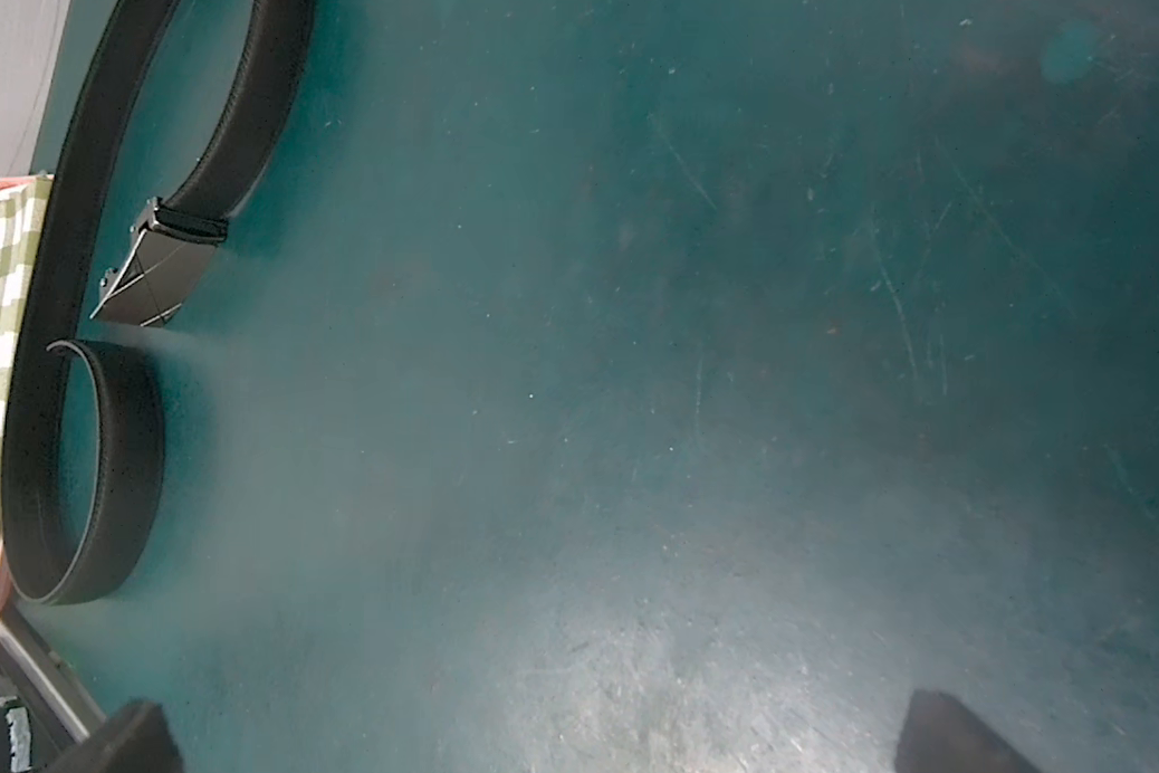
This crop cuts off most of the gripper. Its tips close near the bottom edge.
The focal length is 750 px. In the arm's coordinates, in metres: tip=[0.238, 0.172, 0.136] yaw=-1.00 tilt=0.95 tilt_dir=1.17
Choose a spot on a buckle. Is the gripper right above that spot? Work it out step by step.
Buckle: at (171, 238)
Going straight down, the gripper lands at: (833, 654)
Gap right in the image ≈ -0.323 m
Gap up in the image ≈ 0.175 m
Image right, in the arm's axes = (cos(yaw), sin(yaw)) = (cos(-1.00), sin(-1.00)) = (0.540, -0.841)
Image up, in the arm's axes = (-sin(yaw), cos(yaw)) = (0.841, 0.540)
Move = gap right × image right + gap up × image up = -0.323 × (0.540, -0.841) + 0.175 × (0.841, 0.540) = (-0.027, 0.366) m
Target = tip + move = (0.238, 0.172) + (-0.027, 0.366) = (0.211, 0.538) m
Length of the move = √((-0.027)² + 0.366²) = 0.367 m
Lined up (within 0.02 m)? 0.367 ≥ 0.02, so no
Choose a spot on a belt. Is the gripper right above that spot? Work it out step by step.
Belt: at (141, 298)
Going straight down, the gripper lands at: (833, 654)
Gap right in the image ≈ -0.362 m
Gap up in the image ≈ 0.152 m
Image right, in the arm's axes = (cos(yaw), sin(yaw)) = (cos(-1.00), sin(-1.00)) = (0.540, -0.841)
Image up, in the arm's axes = (-sin(yaw), cos(yaw)) = (0.841, 0.540)
Move = gap right × image right + gap up × image up = -0.362 × (0.540, -0.841) + 0.152 × (0.841, 0.540) = (-0.068, 0.387) m
Target = tip + move = (0.238, 0.172) + (-0.068, 0.387) = (0.170, 0.559) m
Length of the move = √((-0.068)² + 0.387²) = 0.393 m
Lined up (within 0.02 m)? 0.393 ≥ 0.02, so no
